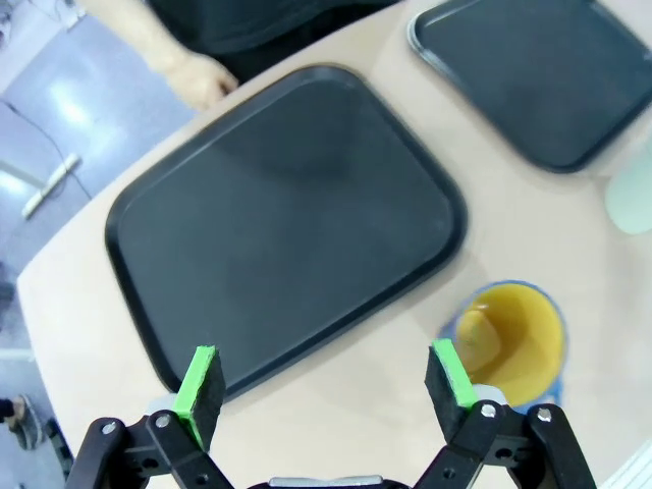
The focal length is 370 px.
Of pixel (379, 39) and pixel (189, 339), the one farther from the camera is pixel (379, 39).
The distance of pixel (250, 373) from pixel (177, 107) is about 155.3 centimetres.
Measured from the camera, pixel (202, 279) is 35.5 centimetres away.
